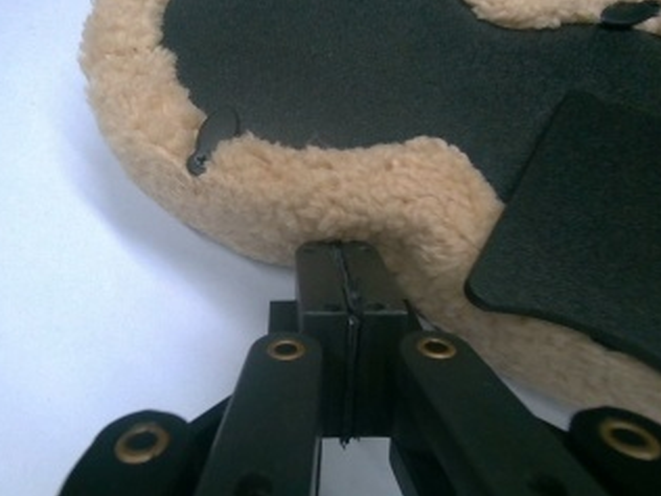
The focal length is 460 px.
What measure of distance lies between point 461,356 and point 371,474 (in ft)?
0.11

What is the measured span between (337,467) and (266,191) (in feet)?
0.20

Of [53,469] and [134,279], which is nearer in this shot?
[53,469]

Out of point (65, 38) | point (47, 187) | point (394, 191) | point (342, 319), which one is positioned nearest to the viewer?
point (342, 319)

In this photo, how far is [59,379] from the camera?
0.326ft

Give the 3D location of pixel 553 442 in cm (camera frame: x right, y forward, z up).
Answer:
(2.5, 5.3, -2.2)

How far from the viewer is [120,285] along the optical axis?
11.2 cm

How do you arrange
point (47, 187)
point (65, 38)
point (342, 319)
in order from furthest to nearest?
point (65, 38), point (47, 187), point (342, 319)

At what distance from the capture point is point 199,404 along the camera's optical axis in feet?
0.33

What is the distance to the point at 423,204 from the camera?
9.5 cm

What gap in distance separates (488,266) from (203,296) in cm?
6.7

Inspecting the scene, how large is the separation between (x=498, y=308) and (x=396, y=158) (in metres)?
0.04

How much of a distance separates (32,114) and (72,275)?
0.06m

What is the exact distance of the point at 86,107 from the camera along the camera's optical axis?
137mm

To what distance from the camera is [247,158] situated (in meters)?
0.12

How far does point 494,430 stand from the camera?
0.06m

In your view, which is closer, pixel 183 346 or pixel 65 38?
pixel 183 346

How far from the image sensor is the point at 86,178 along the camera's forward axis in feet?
0.41

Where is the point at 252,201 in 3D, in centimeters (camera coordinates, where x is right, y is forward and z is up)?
(-1.9, 10.9, 1.1)

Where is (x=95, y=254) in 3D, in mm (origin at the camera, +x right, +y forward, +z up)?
(-62, 115, -2)

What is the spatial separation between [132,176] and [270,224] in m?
0.05

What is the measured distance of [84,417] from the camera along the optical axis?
96mm

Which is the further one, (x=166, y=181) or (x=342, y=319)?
(x=166, y=181)
